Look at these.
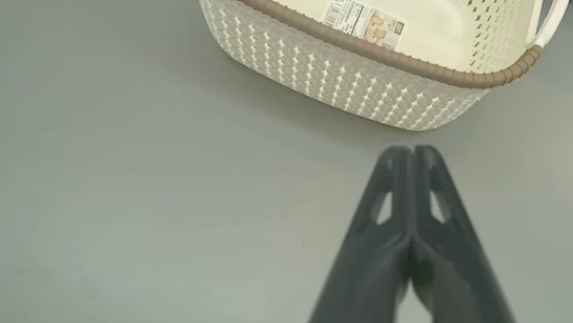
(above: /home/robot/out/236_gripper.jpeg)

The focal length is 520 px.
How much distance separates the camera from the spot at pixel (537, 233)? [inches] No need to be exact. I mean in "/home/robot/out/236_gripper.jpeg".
18 inches
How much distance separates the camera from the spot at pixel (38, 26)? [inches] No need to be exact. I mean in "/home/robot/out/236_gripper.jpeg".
19 inches
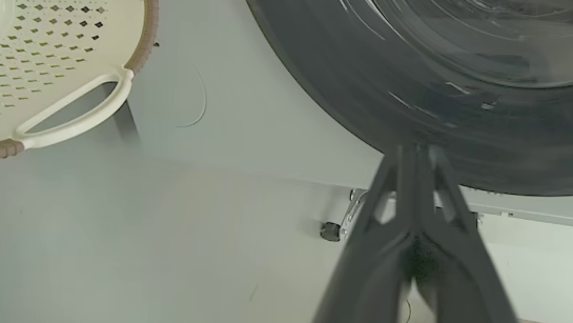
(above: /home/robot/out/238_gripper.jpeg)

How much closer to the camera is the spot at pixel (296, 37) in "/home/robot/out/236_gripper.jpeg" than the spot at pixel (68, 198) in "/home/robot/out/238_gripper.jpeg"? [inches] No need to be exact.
12 inches
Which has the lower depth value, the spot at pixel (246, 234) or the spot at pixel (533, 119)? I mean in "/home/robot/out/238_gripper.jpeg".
the spot at pixel (533, 119)
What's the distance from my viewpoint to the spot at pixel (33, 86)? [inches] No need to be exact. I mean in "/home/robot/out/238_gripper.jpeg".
18 inches
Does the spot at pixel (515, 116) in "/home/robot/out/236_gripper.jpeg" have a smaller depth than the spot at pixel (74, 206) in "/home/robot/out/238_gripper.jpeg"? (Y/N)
Y
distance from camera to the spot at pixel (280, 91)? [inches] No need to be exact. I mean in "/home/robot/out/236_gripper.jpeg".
19 inches
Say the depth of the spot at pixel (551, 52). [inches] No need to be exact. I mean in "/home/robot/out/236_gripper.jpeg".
20 inches
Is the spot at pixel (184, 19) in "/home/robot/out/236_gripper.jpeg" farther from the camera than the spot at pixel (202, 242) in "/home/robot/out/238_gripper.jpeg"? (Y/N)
N
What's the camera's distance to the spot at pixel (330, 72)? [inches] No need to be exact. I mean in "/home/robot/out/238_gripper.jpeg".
17 inches
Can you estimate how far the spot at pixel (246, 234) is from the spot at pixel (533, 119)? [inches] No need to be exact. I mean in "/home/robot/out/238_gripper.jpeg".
30 inches
